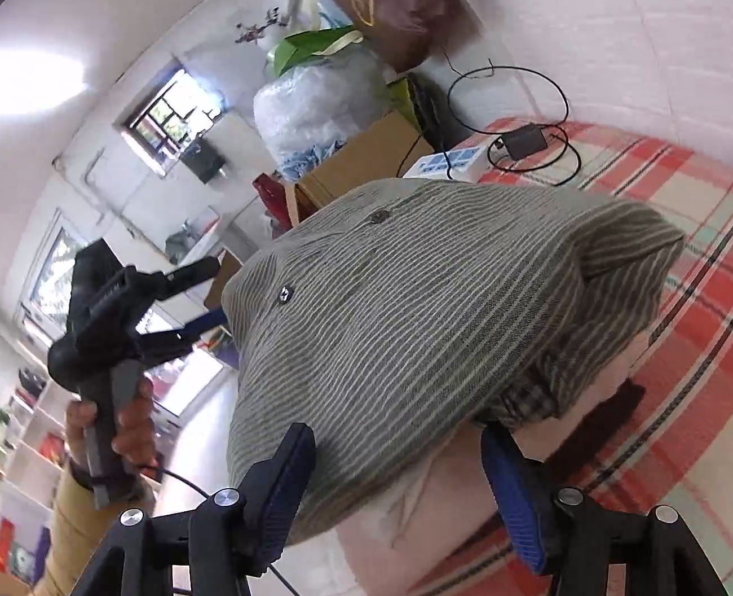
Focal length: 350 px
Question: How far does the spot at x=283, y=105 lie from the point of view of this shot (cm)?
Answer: 89.7

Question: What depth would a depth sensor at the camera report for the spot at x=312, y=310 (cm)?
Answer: 18.9

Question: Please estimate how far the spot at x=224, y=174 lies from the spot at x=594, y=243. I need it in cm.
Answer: 222.8

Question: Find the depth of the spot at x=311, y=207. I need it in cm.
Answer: 96.4

